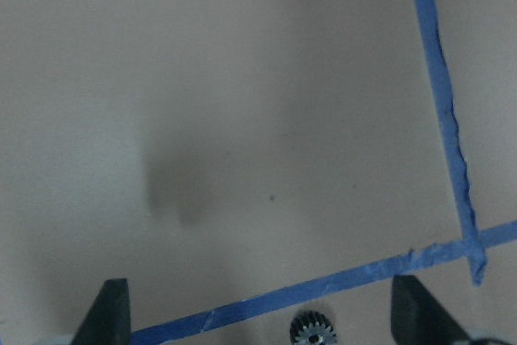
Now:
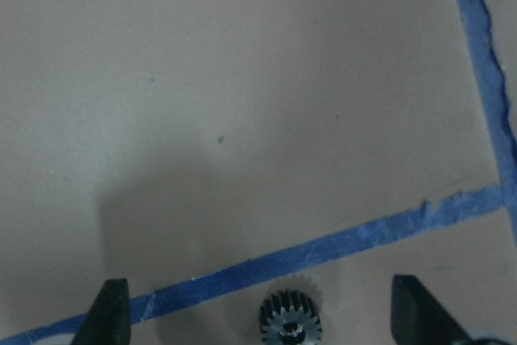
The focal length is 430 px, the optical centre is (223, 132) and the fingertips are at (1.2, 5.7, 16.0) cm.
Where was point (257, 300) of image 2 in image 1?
[289, 318]
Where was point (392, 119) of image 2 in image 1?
[388, 188]
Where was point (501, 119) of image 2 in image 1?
[464, 194]
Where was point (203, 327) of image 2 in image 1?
[248, 339]
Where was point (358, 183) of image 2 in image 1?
[363, 232]
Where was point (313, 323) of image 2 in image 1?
[331, 335]
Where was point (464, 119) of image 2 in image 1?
[439, 193]
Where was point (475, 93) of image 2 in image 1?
[447, 175]
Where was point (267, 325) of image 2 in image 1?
[298, 336]
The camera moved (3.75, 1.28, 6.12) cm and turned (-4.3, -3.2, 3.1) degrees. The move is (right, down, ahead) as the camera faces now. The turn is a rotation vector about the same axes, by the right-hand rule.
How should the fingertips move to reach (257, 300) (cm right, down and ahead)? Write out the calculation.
Same point in image 1: (289, 318)
Lens distortion: small
Without the rotation = (289, 318) rotated by (4.3, 3.2, -3.1) degrees = (321, 278)
Disparity in x = 321 - 257 = 64 px
Pixels from centre = 321 - 223 = 98 px
Depth = (focal length * move right - pixels from centre * move ahead) / disparity = (430 * 3.75 - 98 * 6.12) / 64 = (1612.5 - 599.76) / 64 = 1012.74 / 64 = 15.8 cm
Right of the camera = (x - centre x) * depth / focal length = (257 - 223) * 15.8 / 430 = 1.2 cm
Down from the camera = (y - centre y) * depth / focal length = (300 - 132) * 15.8 / 430 = 6.2 cm
Offset = (right, down, depth) - fingertips = (1.2, 6.2, 15.8) - (1.2, 5.7, 16.0) = (0.0, 0.5, -0.2) cm
Between the fingers? yes
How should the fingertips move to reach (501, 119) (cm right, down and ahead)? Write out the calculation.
Same point in image 1: (464, 194)
Lens distortion: small
Without the rotation = (464, 194) rotated by (4.3, 3.2, -3.1) degrees = (497, 149)
Disparity in y = 149 - 119 = 30 px
Pixels from centre = 149 - 132 = 17 px
Depth = (focal length * move down - pixels from centre * move ahead) / disparity = (430 * 1.28 - 17 * 6.12) / 30 = (550.4 - 104.04) / 30 = 446.36 / 30 = 14.9 cm
Right of the camera = (x - centre x) * depth / focal length = (501 - 223) * 14.9 / 430 = 9.6 cm
Down from the camera = (y - centre y) * depth / focal length = (119 - 132) * 14.9 / 430 = -0.5 cm
Offset = (right, down, depth) - fingertips = (9.6, -0.5, 14.9) - (1.2, 5.7, 16.0) = (8.4, -6.2, -1.1) cm
Between the fingers? no
